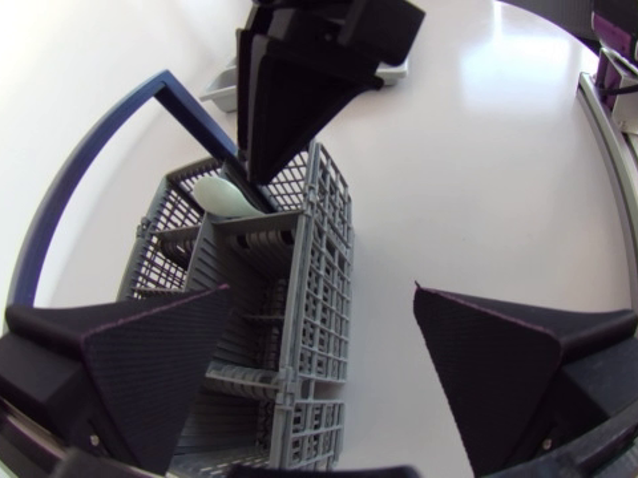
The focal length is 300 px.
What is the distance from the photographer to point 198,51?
2.426 feet

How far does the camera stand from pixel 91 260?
0.447 meters

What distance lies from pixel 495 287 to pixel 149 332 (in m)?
0.241

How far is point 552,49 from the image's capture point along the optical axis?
1.043 feet

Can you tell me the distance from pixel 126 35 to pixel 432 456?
0.945m

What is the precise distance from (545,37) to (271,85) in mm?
575

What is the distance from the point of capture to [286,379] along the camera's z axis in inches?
5.42

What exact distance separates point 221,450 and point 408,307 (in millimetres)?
186

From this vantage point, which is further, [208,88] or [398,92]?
[208,88]

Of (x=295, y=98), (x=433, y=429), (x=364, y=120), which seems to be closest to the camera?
(x=295, y=98)

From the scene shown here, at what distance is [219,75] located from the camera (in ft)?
1.605

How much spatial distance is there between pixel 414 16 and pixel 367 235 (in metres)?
0.227

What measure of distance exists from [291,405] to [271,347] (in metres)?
0.107

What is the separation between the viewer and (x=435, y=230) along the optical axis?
0.853 ft

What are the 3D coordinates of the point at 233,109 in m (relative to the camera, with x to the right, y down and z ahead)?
(-0.156, -0.232, 0.494)

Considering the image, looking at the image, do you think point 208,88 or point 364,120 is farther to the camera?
point 208,88

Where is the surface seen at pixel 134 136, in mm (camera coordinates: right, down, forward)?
(-464, -250, 623)

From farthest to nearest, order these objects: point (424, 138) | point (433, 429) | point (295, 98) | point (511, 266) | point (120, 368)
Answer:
1. point (424, 138)
2. point (511, 266)
3. point (433, 429)
4. point (295, 98)
5. point (120, 368)

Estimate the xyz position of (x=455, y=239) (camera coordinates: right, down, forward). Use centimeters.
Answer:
(12.1, 0.2, 24.9)

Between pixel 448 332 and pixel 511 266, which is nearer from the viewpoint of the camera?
pixel 448 332

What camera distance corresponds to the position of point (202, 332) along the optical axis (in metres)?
0.086

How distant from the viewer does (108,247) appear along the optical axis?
1.451 ft

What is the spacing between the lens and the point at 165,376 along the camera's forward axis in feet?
0.210
